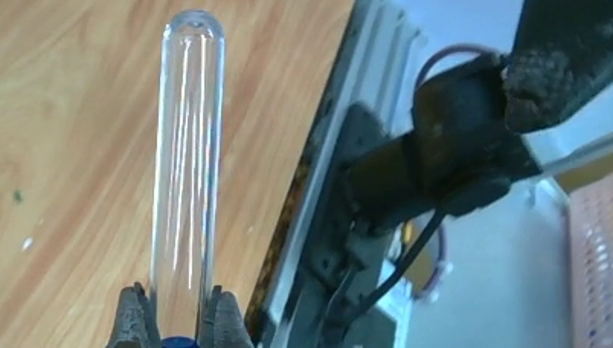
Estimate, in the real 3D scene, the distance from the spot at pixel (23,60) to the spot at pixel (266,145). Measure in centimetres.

19.3 centimeters

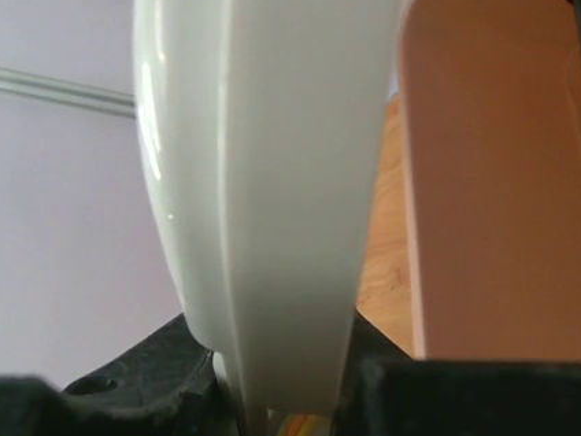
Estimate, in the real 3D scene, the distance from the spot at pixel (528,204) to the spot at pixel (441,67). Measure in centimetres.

9.0 centimeters

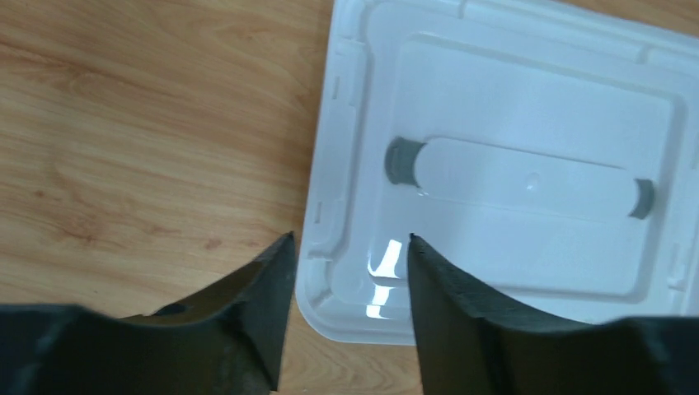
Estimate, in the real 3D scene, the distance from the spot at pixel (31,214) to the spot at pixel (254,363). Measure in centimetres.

18.6 centimeters

